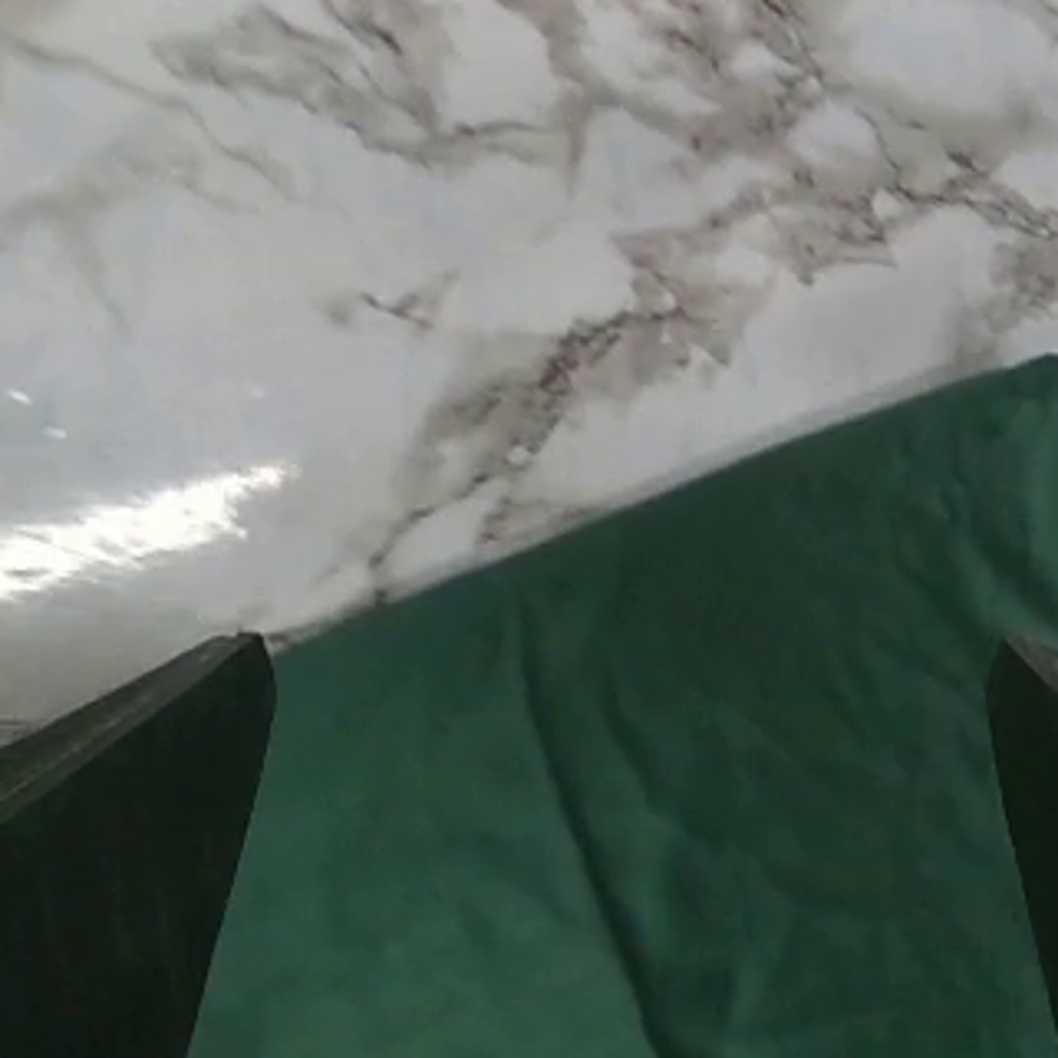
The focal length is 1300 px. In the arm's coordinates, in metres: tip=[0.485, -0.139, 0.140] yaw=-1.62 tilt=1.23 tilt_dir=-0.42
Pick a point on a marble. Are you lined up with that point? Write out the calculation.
Marble: pixel (235, 159)
Spot straight below the gripper: (160, 704)
Gap right in the picture ≈ 0.005 m
Gap up in the picture ≈ 0.107 m
Picture right, in the arm's axes = (cos(yaw), sin(yaw)) = (cos(-1.62), sin(-1.62)) = (-0.049, -0.999)
Picture up, in the arm's axes = (-sin(yaw), cos(yaw)) = (0.999, -0.049)
Move = gap right × picture right + gap up × picture up = 0.005 × (-0.049, -0.999) + 0.107 × (0.999, -0.049) = (0.107, -0.010) m
Goal = tip + move = (0.485, -0.139) + (0.107, -0.010) = (0.592, -0.149) m
Length of the move = √(0.107² + (-0.010)²) = 0.107 m
Lined up (within 0.02 m)? 0.107 ≥ 0.02, so no
